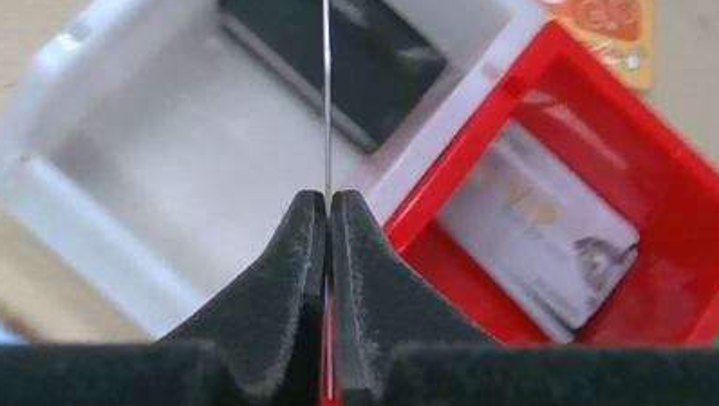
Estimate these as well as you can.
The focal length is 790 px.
delta depth point (555,221) vs point (192,0)?
4.9cm

Give me the range from the camera to point (136,91).
32.2cm

Along the viewing direction, how far away is point (214,188)?
32.6cm

What is the Euclidean distance between point (389,334) and point (192,0)?
24.7cm

